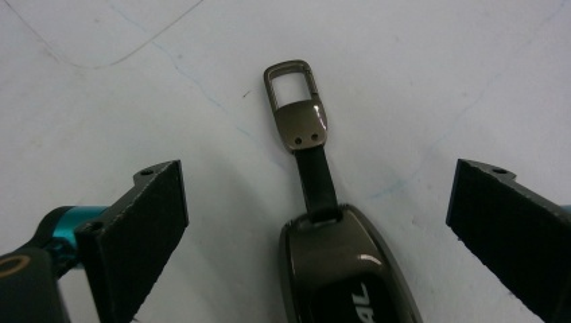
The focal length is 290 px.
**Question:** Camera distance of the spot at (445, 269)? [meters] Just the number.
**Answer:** 0.108

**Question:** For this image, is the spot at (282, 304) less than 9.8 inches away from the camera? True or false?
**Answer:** true

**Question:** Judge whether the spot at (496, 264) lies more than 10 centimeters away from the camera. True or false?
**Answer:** false

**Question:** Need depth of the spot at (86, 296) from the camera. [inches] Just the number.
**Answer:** 4.2

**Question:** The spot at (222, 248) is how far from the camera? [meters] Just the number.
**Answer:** 0.113

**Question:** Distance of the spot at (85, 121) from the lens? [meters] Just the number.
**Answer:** 0.130

